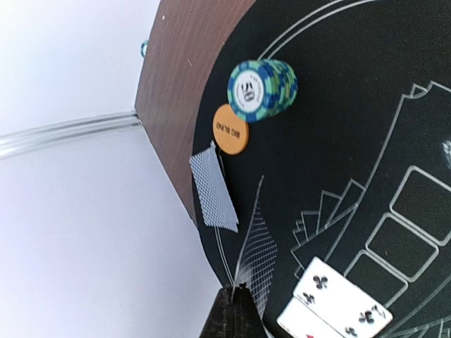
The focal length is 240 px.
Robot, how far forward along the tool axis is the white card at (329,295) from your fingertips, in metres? 0.056 m or so.
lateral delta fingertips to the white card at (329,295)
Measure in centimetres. 8.4 cm right to line up with the white card at (329,295).
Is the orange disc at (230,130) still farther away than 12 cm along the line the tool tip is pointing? yes
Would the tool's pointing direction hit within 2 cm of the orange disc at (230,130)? no
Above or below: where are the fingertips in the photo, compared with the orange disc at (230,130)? The fingertips appear below the orange disc at (230,130) in the photo.
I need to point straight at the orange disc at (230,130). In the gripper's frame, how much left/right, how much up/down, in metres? The alignment correction needed for the orange disc at (230,130) in the tool frame is 0.005 m left and 0.032 m up.
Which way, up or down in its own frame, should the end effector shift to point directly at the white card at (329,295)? In the end effector's frame, pointing straight at the white card at (329,295) requires the gripper to move down.
